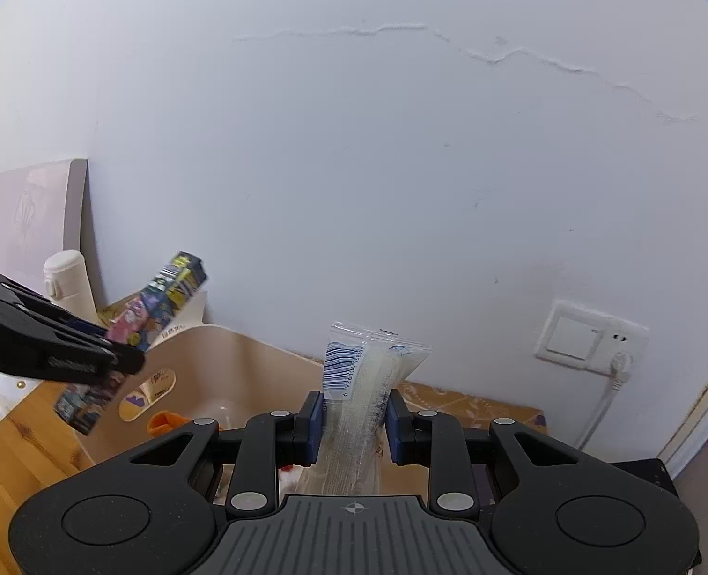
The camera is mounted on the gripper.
From the wall socket at pixel column 591, row 339 to the point at column 342, row 544 it is 0.466 m.
A string stretched from the point at column 327, row 119 to the point at column 288, row 91 would measure 0.062 m.
The picture puts the wall socket at pixel column 591, row 339 at a depth of 0.386 m.
Relative to the camera, the point at column 293, row 192 sits at a depth of 0.416 m.
Seen from the camera, of the point at column 342, row 544 and the point at column 327, row 119 the further one is the point at column 327, row 119.
The vector from the point at column 321, row 242 to the point at column 293, row 192 has a length of 0.072 m.
The distance from the point at column 343, row 230 to the point at column 653, row 336 is 0.459 m.
